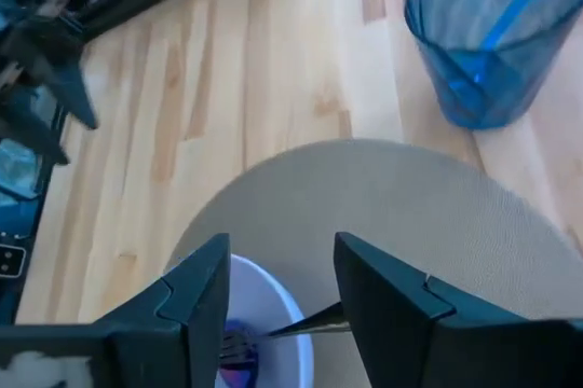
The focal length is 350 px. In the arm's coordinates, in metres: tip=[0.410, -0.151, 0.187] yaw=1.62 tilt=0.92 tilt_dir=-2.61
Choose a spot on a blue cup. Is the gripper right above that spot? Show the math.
Blue cup: pixel (506, 52)
Going straight down, the gripper lands at: (406, 308)
Offset right in the image ≈ 0.088 m
Offset up in the image ≈ 0.114 m
Image right, in the arm's axes = (cos(yaw), sin(yaw)) = (cos(1.62), sin(1.62)) = (-0.049, 0.999)
Image up, in the arm's axes = (-sin(yaw), cos(yaw)) = (-0.999, -0.049)
Move = offset right · image right + offset up · image up = 0.088 · (-0.049, 0.999) + 0.114 · (-0.999, -0.049) = (-0.118, 0.082) m
Goal = tip + move = (0.410, -0.151) + (-0.118, 0.082) = (0.292, -0.069) m
Length of the move = √((-0.118)² + 0.082²) = 0.144 m
Lined up (within 0.02 m)? 0.144 ≥ 0.02, so no
